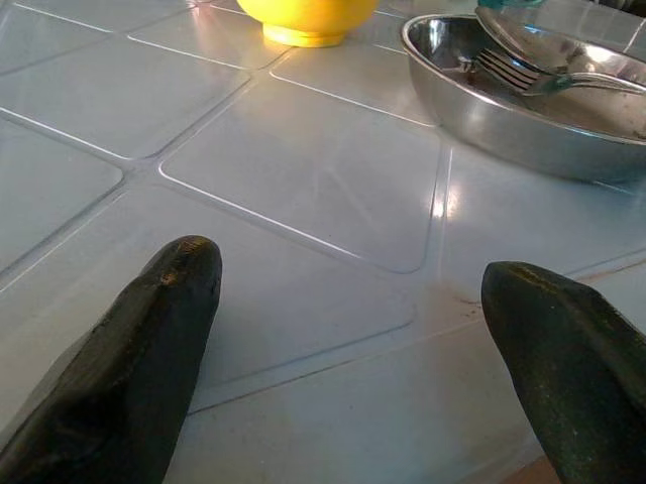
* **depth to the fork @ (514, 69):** 9.2 inches
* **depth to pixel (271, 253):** 5.1 inches
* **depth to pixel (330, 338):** 4.2 inches
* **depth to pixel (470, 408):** 3.8 inches
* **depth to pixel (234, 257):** 5.0 inches
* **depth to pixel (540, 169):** 7.2 inches
